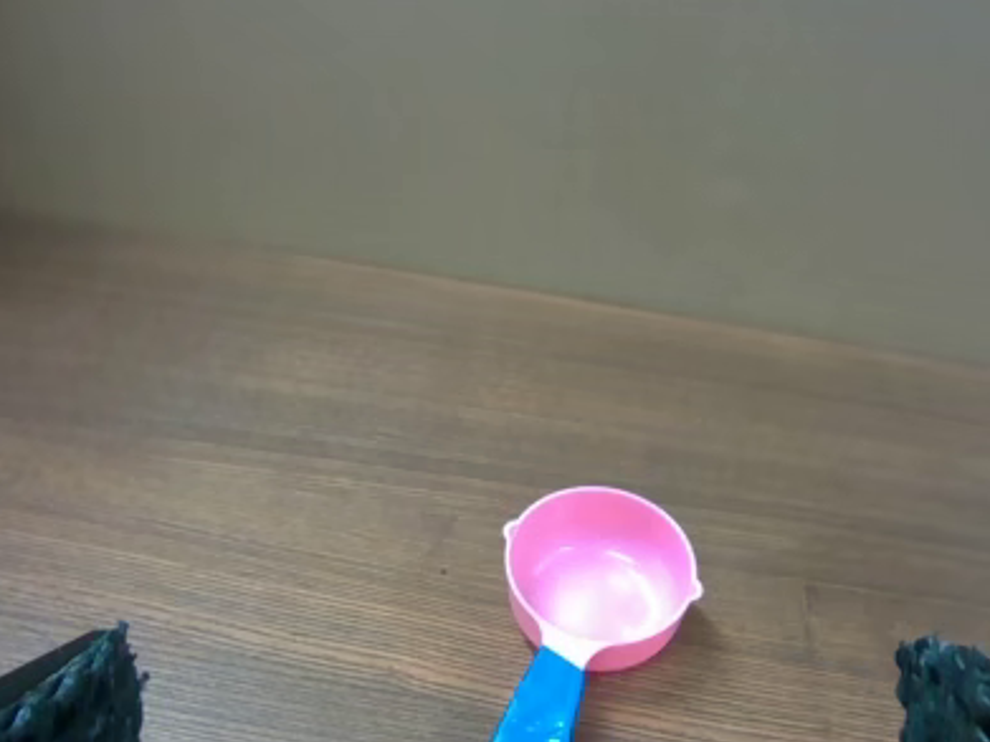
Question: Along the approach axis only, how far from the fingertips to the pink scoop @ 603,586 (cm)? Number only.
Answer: 20.8

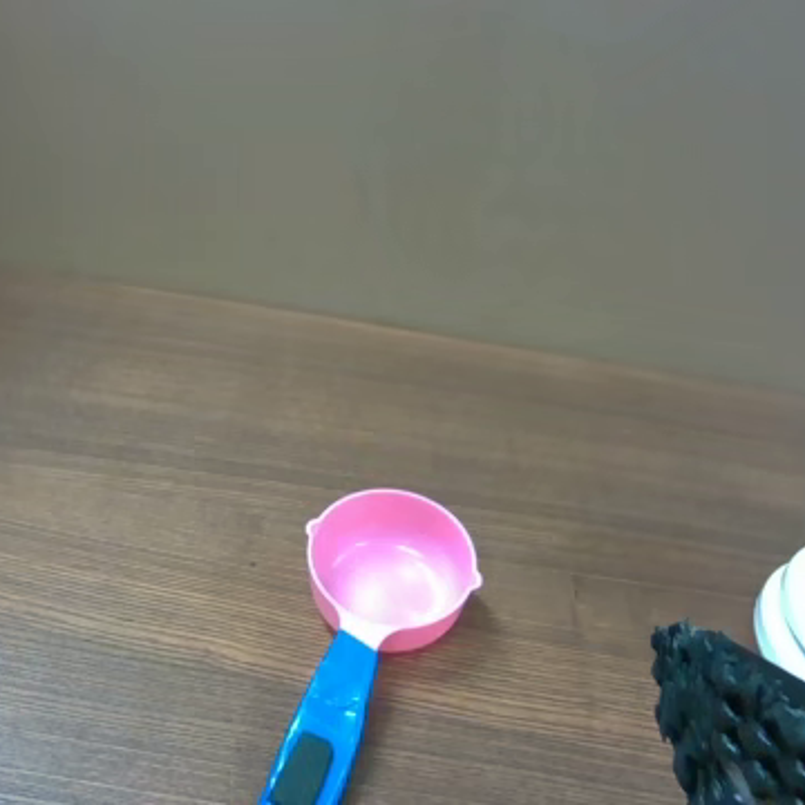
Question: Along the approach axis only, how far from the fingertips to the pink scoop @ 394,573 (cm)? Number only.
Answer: 21.2

